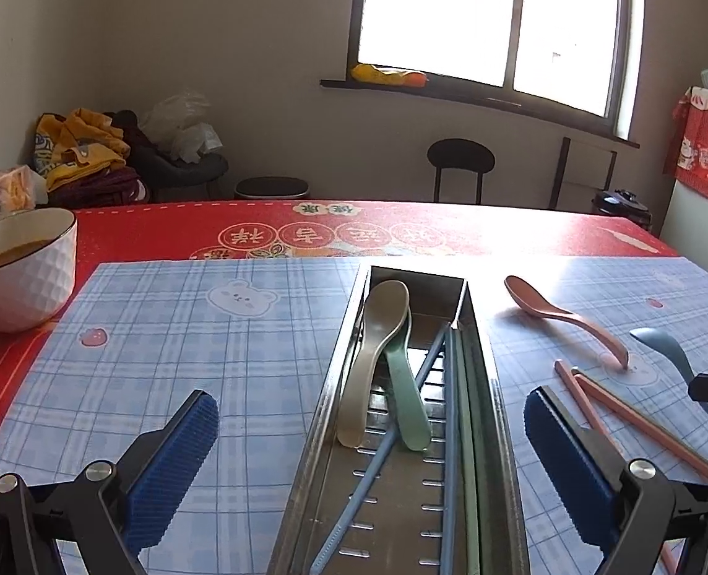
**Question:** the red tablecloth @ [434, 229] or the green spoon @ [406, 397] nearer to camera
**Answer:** green spoon

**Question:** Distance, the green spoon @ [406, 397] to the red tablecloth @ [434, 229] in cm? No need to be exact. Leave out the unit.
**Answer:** 34

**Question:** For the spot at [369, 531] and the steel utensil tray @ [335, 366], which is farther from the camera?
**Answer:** steel utensil tray @ [335, 366]

